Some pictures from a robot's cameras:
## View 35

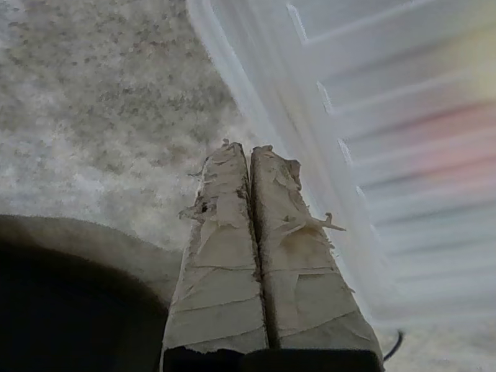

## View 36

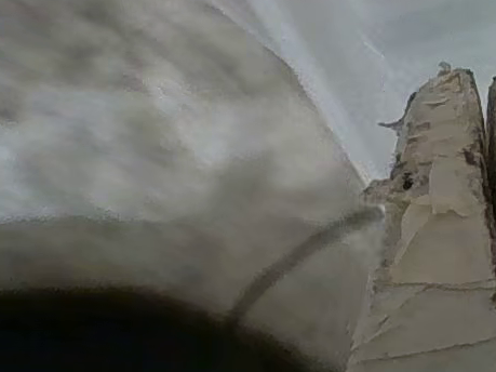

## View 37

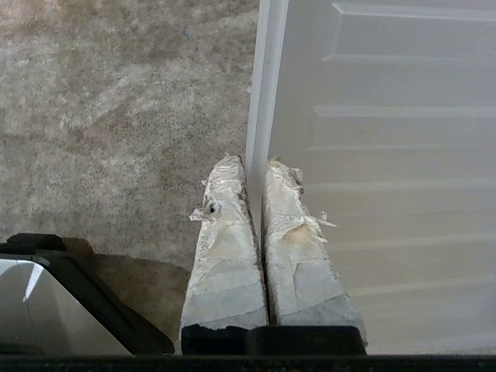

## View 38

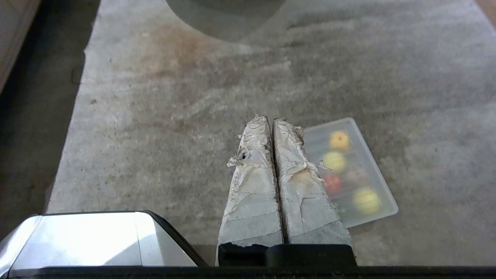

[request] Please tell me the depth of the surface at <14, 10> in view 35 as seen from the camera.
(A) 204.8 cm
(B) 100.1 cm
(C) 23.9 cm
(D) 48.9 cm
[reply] C
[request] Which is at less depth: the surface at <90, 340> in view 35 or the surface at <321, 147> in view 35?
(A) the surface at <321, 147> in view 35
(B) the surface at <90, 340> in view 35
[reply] A
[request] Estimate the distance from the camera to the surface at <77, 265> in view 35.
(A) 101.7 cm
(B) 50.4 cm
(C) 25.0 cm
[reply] B
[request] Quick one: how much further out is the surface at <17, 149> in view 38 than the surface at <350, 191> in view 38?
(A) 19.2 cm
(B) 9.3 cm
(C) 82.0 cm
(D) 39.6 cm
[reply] A
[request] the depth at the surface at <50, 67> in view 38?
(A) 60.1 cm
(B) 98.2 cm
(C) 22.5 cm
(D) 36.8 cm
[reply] B
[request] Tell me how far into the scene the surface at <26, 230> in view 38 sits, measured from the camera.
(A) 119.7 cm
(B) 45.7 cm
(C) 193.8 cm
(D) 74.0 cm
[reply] B
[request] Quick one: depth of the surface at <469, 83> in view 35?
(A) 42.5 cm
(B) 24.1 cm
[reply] B
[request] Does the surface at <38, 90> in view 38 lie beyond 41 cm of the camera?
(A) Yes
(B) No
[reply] A
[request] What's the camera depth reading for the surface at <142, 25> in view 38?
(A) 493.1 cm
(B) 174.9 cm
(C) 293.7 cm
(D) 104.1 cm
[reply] D
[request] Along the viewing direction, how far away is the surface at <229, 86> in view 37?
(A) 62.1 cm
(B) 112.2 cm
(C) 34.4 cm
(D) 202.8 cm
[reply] A
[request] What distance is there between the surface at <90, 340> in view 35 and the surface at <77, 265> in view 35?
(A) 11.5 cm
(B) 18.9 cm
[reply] A
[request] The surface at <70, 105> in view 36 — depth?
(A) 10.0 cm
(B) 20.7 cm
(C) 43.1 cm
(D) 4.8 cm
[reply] C
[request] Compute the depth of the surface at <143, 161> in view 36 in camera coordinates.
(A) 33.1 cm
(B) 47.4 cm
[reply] B
